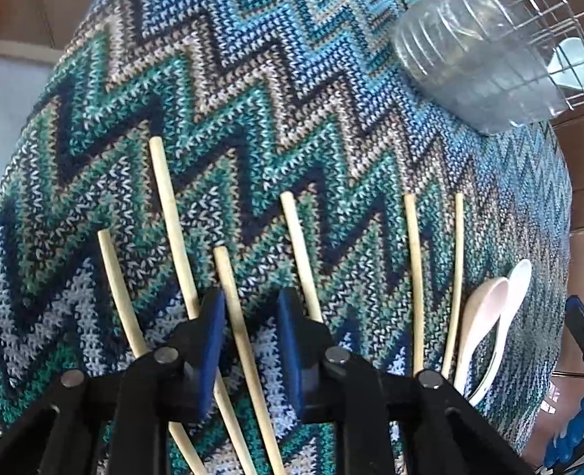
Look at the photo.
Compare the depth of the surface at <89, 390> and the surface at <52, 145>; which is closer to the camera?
The surface at <89, 390>

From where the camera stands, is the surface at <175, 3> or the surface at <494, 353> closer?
The surface at <175, 3>

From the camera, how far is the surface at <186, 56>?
11.9 centimeters

